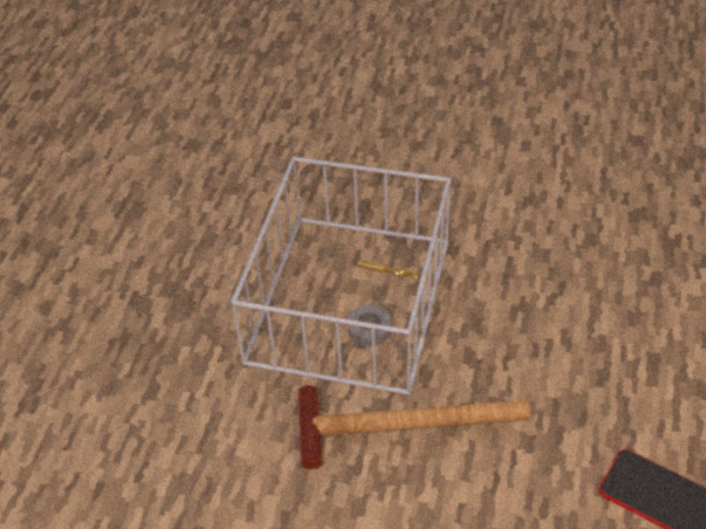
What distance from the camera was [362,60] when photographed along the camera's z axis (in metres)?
1.888

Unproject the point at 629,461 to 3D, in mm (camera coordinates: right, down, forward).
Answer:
(339, 241, 1301)

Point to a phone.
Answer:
(672, 502)

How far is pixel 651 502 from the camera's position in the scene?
126.3 centimetres

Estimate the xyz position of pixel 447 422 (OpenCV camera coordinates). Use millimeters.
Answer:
(120, 200, 1338)

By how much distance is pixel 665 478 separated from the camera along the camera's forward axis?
1.283 m

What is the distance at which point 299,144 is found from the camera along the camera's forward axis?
173.8 cm

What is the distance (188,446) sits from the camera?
1346 mm

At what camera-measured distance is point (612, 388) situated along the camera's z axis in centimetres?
138.5

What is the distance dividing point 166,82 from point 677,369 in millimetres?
1010

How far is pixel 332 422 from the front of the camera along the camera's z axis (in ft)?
4.375

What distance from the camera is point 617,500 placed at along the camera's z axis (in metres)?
1.266

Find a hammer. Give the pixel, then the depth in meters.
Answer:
(391,420), 1.335 meters

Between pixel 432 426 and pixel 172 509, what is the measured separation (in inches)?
13.39
